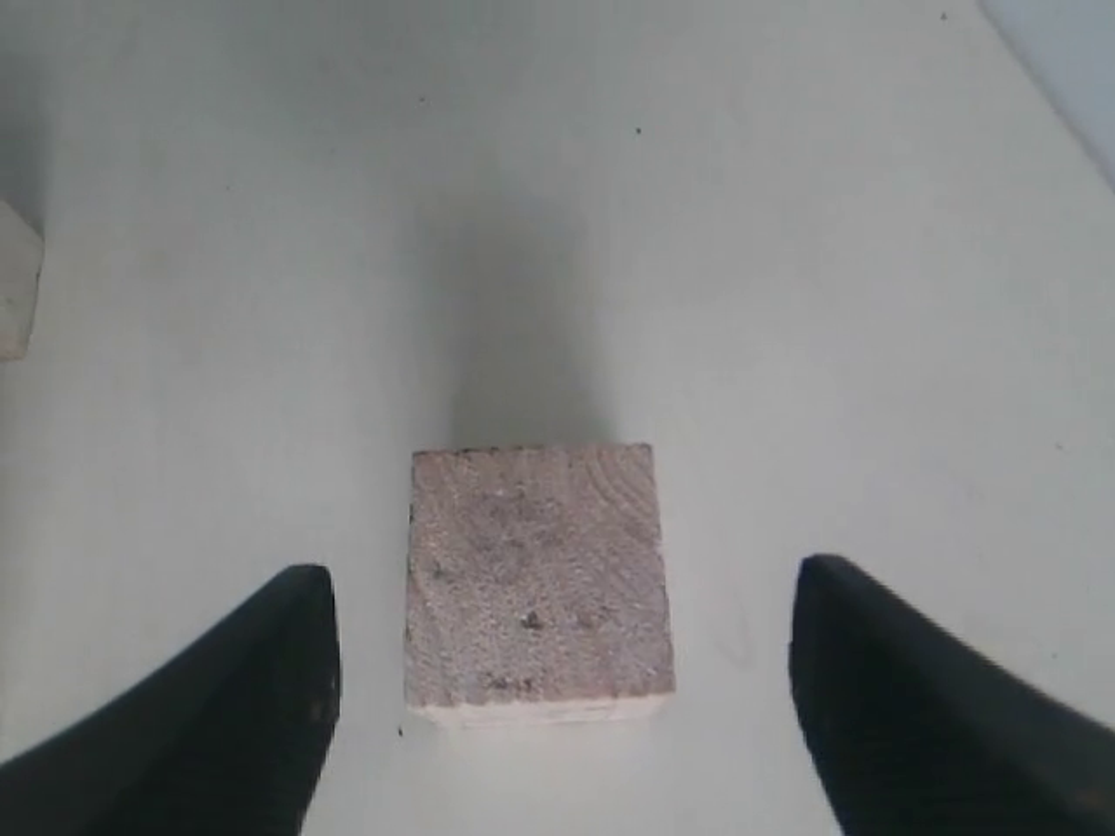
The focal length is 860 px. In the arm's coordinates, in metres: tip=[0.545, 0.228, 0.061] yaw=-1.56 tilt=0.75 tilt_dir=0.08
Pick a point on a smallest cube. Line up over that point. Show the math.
Smallest cube: at (535, 575)
Where the gripper would land: (572, 653)
Error right in the picture ≈ -0.008 m
Error up in the picture ≈ 0.014 m
Picture right, in the arm's axes = (cos(yaw), sin(yaw)) = (cos(-1.56), sin(-1.56)) = (0.011, -1.000)
Picture up, in the arm's axes = (-sin(yaw), cos(yaw)) = (1.000, 0.011)
Move = error right × picture right + error up × picture up = -0.008 × (0.011, -1.000) + 0.014 × (1.000, 0.011) = (0.014, 0.008) m
Target = tip + move = (0.545, 0.228) + (0.014, 0.008) = (0.559, 0.236) m
Length of the move = √(0.014² + 0.008²) = 0.016 m
Lined up before moving (within 0.02 m)? 0.016 < 0.02, so yes
